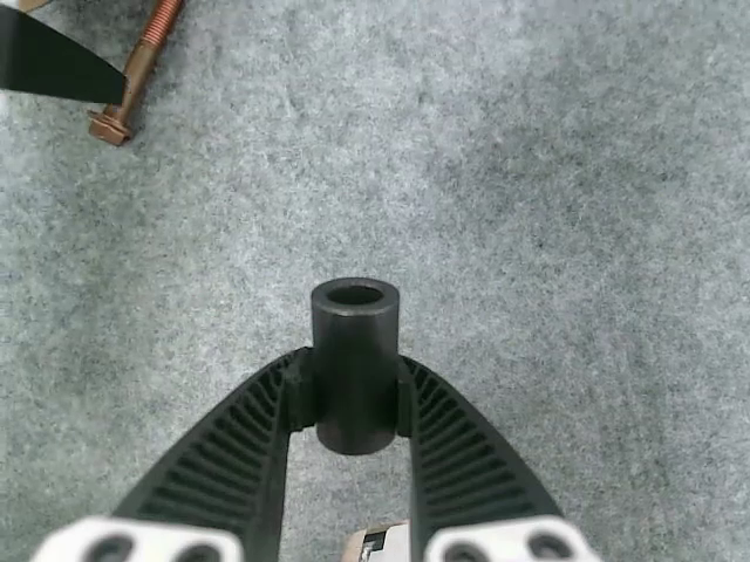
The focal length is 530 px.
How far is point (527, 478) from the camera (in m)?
0.09
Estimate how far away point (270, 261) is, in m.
0.24
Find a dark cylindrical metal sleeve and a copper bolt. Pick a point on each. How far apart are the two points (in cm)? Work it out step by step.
Dark cylindrical metal sleeve: at (358, 344), depth ~ 11.5 cm
Copper bolt: at (110, 128), depth ~ 23.1 cm
Difference across the image ~ 13.9 cm
Depth difference = 23.1 - 11.5 = 11.6 cm
Straight-line distance = sqrt(difference across the image**2 + depth difference**2) = sqrt(13.9**2 + 11.6**2) = 18.1 cm
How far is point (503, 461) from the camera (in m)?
0.09
